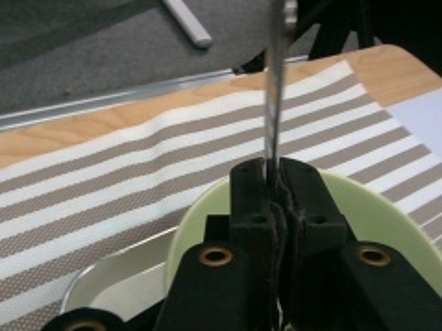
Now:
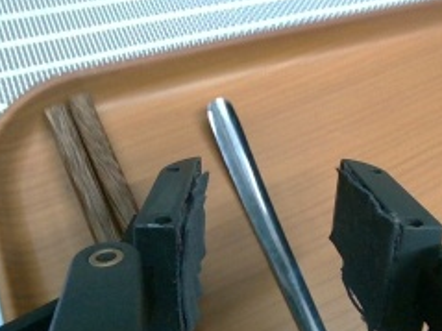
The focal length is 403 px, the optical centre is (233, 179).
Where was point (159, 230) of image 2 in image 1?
on the gripper
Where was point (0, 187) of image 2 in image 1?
out of view
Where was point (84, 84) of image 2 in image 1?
out of view
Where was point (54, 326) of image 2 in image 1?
on the gripper
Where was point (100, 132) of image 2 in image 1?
out of view
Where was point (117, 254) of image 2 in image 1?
on the gripper
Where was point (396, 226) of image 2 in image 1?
on the gripper
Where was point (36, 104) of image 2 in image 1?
out of view
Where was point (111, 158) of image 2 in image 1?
out of view
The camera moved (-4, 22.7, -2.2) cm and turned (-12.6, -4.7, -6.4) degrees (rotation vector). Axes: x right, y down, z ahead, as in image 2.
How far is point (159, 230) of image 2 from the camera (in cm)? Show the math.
In image 1: it moves with the camera, so can't triangulate
Depth by eye ≈ 7.3 cm
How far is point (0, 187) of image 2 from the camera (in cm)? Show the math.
In image 1: out of view, so can't triangulate
Depth by eye ≈ 10.9 cm
